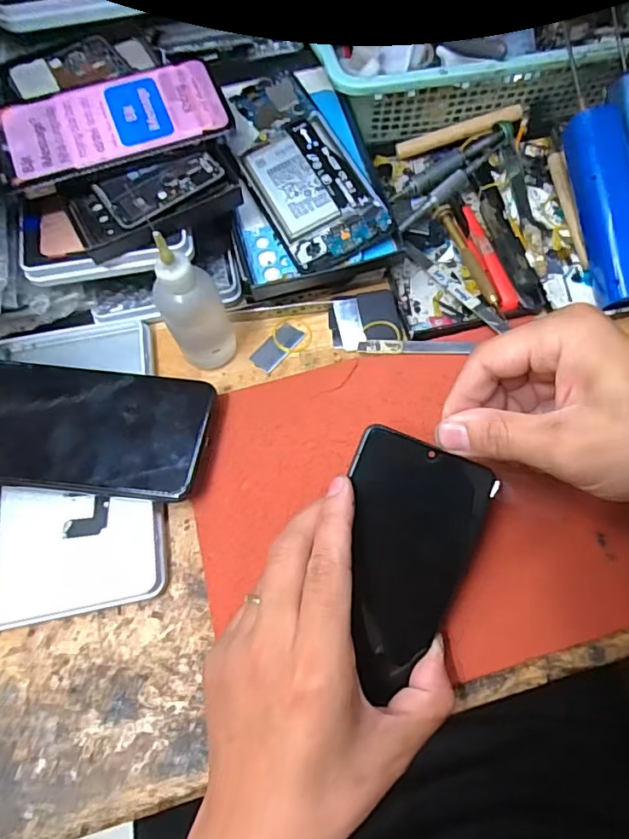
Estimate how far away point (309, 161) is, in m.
0.350
